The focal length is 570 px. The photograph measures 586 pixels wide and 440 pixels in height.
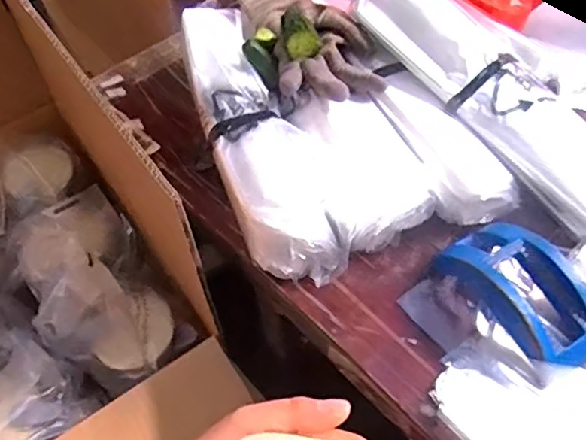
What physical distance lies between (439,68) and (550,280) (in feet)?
0.683

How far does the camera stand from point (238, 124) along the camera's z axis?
0.508m

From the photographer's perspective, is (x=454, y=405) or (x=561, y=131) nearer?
(x=454, y=405)

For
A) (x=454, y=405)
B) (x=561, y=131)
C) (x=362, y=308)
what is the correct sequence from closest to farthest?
(x=454, y=405) < (x=362, y=308) < (x=561, y=131)

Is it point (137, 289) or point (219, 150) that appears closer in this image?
point (219, 150)

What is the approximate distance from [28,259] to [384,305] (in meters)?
0.418

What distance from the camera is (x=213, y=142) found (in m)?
0.511

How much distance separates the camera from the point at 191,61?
54.7 centimetres

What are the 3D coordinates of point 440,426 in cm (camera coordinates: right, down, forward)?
(10.3, 14.3, 40.1)

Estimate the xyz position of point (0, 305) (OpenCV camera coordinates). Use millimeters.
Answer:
(-350, 102, 689)

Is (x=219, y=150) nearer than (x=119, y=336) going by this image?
Yes

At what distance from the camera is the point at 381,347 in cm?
44.6

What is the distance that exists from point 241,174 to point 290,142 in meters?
0.052

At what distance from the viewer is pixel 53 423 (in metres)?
0.580

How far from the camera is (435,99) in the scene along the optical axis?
51.7 centimetres

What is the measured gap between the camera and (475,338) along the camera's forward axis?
44.7cm

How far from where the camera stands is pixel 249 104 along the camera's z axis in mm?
519

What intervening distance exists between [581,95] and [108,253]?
1.792 ft

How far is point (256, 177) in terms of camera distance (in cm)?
47.7

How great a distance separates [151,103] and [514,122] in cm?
36.5

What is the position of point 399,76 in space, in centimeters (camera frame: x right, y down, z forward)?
(10.1, -13.5, 53.8)

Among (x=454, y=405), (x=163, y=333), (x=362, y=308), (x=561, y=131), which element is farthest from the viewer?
(x=163, y=333)

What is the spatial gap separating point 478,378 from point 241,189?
0.234 meters
